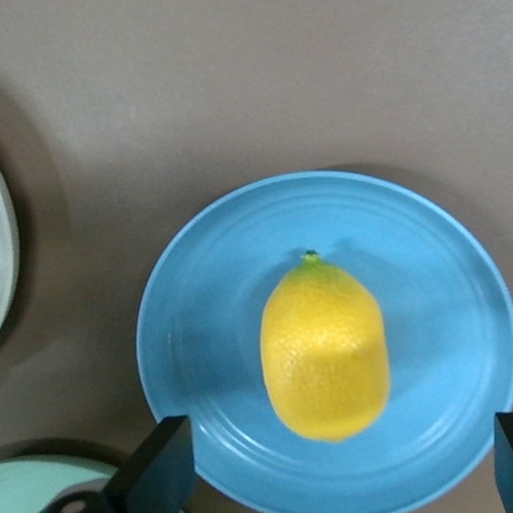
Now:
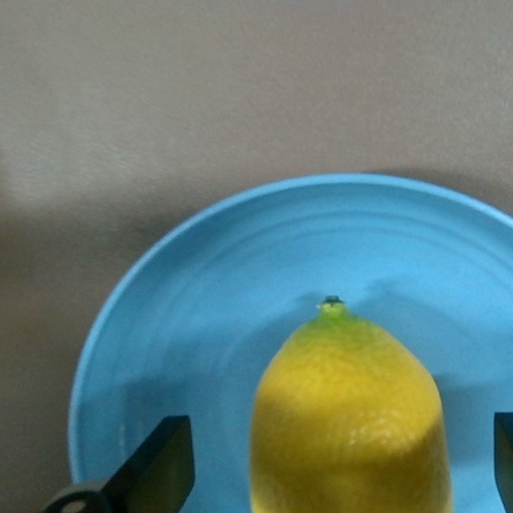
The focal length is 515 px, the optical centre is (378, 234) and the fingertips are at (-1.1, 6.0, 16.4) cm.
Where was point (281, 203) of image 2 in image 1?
[274, 190]
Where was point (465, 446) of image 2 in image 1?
[399, 350]
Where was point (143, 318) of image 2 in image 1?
[184, 266]
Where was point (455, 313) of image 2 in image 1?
[394, 261]
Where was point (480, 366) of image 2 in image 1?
[410, 296]
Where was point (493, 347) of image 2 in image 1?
[420, 284]
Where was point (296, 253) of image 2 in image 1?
[285, 222]
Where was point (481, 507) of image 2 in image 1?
[409, 392]
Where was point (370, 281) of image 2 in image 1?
[336, 240]
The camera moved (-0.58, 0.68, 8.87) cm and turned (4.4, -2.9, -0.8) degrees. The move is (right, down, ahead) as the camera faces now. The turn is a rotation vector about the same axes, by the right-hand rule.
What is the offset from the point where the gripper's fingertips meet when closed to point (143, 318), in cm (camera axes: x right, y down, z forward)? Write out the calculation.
Match in image 1: (184, 266)
Lens distortion: small
Corrected for the turn = (184, 266) rotated by (-4.4, 2.9, 0.8) degrees = (211, 303)
Shift in x = 211 - 143 = 68 px
Pixels from centre = 211 - 378 = -167 px
Depth = (focal length * move right - pixels from centre * move ahead) / shift = (515 * (-0.58) - (-167) * 8.87) / 68 = (-298.7 - (-1481.29)) / 68 = 1182.59 / 68 = 17.4 cm
Right of the camera = (x - centre x) * depth / focal length = (143 - 378) * 17.4 / 515 = -7.9 cm
Down from the camera = (y - centre y) * depth / focal length = (318 - 234) * 17.4 / 515 = 2.8 cm
From the fingertips = (right, down, depth) - fingertips = (-7.9, 2.8, 17.4) - (-1.1, 6.0, 16.4) = (-6.8, -3.2, 1.0) cm
Would closing now pinch that exact spot? no
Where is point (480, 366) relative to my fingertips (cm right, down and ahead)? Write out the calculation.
Match in image 1: (410, 296)
Lens distortion: small
Corrected for the turn = (410, 296) rotated by (-4.4, 2.9, 0.8) degrees = (436, 338)
Shift in x = 436 - 480 = -44 px
Pixels from centre = 436 - 378 = 58 px
Depth = (focal length * move right - pixels from centre * move ahead) / shift = (515 * (-0.58) - 58 * 8.87) / (-44) = (-298.7 - 514.46) / (-44) = -813.16 / (-44) = 18.5 cm
Right of the camera = (x - centre x) * depth / focal length = (480 - 378) * 18.5 / 515 = 3.7 cm
Down from the camera = (y - centre y) * depth / focal length = (366 - 234) * 18.5 / 515 = 4.7 cm
From the fingertips = (right, down, depth) - fingertips = (3.7, 4.7, 18.5) - (-1.1, 6.0, 16.4) = (4.8, -1.3, 2.1) cm
Would closing now pinch that exact spot? no
